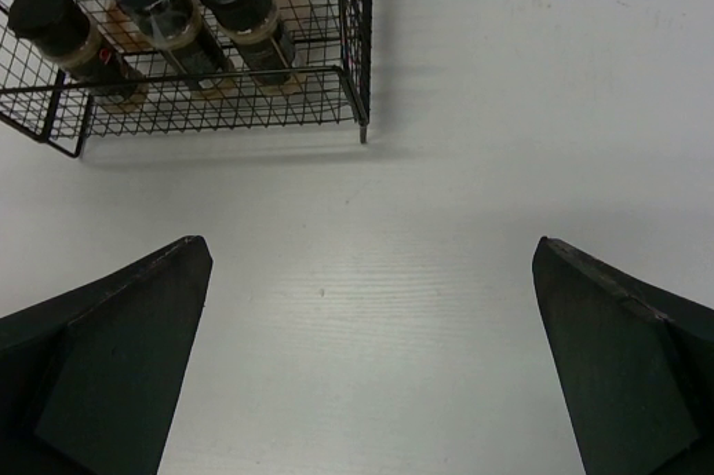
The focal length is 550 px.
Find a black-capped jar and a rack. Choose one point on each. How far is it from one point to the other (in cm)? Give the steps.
Black-capped jar: at (46, 17), depth: about 32.1 cm
Rack: at (61, 119), depth: about 45.8 cm
Offset in the image plane: about 8.3 cm
Depth offset = 45.8 - 32.1 = 13.7 cm
Total distance = sqrt(offset in the image plane^2 + depth offset^2) = sqrt(8.3^2 + 13.7^2) = 16.0 cm
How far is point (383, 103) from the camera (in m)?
0.43
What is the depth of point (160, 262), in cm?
12.1
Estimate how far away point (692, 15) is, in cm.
41.0
